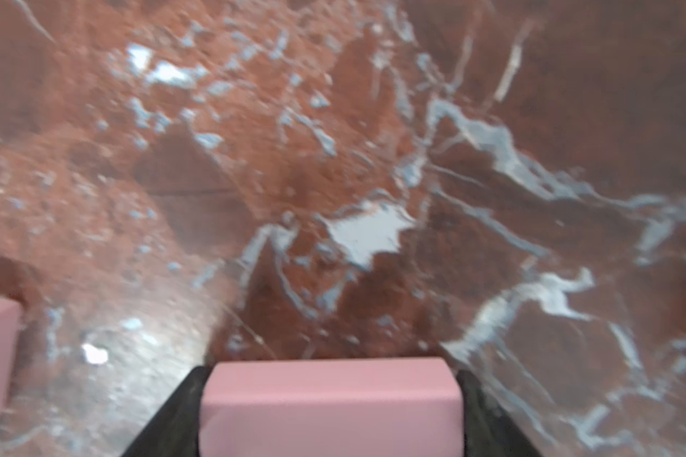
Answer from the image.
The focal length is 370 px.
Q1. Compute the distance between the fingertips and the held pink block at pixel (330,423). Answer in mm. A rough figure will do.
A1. 14 millimeters.

